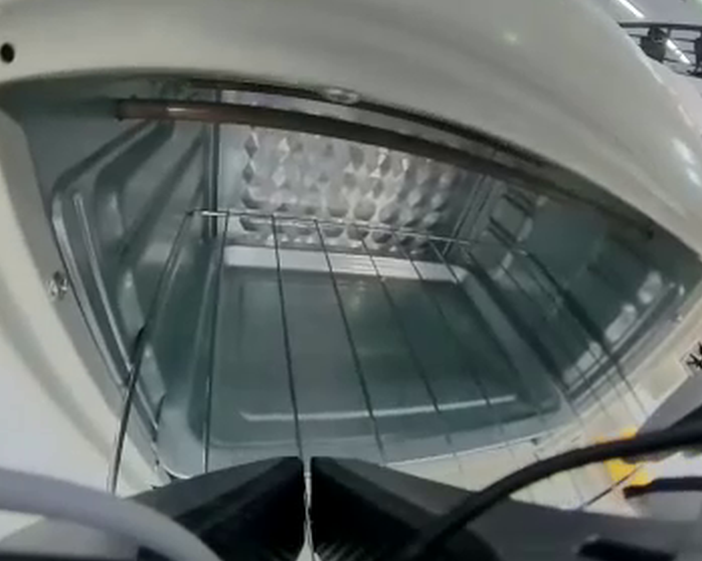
Report the point-to-point distance between the spot at column 401, row 391 and the baking tray located at column 316, row 381. Answer in a sentence. -> I'd say 2.5 inches.
Compute the norm of the vector from the spot at column 357, row 407 to the spot at column 145, row 501. Tell me briefly. -> Just about 6.1 inches.
What distance separates the spot at column 511, row 298 from the camera? Tell me briefly. -> Approximately 12.2 inches.
For the spot at column 461, row 274 and the baking tray located at column 316, row 381, which is farther from the camera? Answer in a sentence. -> The spot at column 461, row 274 is the more distant one.
Measure the straight-line distance from the spot at column 377, row 513 to the spot at column 212, row 453. Answer in a sentence. -> It's about 4.2 inches.
Find the distance between the spot at column 357, row 407 and the camera. Tell me briefly. -> Somewhere near 7.6 inches.
